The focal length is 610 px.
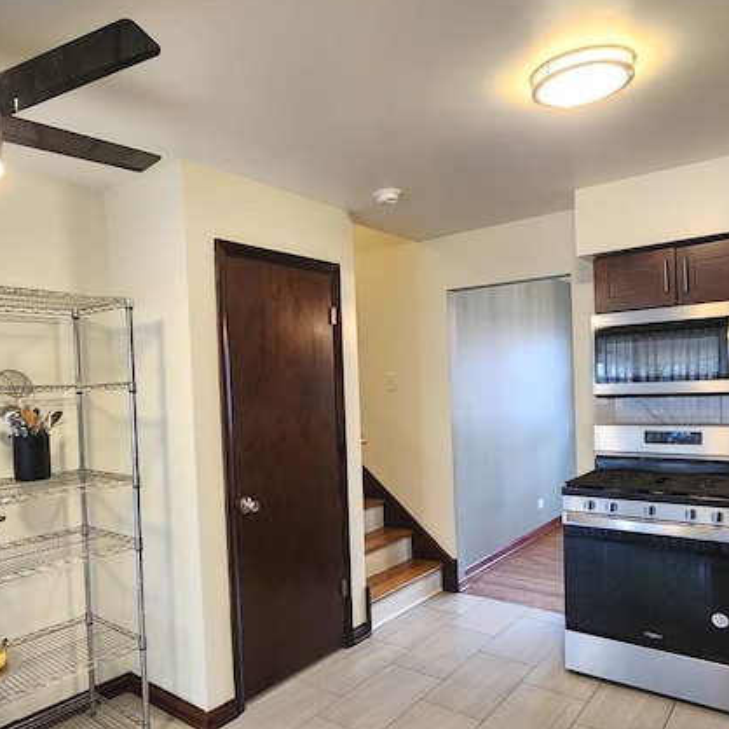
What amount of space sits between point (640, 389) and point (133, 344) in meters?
2.49

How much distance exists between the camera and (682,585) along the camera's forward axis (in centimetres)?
277

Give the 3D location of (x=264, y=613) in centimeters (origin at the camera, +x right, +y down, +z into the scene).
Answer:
(-49, 120, 284)

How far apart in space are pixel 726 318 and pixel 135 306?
273 centimetres

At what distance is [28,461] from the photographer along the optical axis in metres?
2.29

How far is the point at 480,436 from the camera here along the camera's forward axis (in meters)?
4.65

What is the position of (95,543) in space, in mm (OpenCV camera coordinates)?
(-1299, 861, 2763)

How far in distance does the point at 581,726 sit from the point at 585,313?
2.21m

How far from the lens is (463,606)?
3.98 metres

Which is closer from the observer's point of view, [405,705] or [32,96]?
[32,96]

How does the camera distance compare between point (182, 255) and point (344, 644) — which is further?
point (344, 644)

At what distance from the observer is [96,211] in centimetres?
292

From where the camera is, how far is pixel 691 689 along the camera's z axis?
108 inches

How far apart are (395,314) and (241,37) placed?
2.91m

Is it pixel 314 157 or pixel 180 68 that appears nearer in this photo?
pixel 180 68

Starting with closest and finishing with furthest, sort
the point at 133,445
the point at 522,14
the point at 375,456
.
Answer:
the point at 522,14, the point at 133,445, the point at 375,456

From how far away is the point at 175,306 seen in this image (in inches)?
103

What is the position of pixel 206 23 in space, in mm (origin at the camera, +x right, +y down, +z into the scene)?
(-429, -905, 1668)

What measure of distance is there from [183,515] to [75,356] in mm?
923

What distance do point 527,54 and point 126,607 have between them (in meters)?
2.83

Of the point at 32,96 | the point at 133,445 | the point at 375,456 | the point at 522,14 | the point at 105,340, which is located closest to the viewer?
the point at 32,96

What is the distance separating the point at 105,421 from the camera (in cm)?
282

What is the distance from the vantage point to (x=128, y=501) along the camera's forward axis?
2770 millimetres
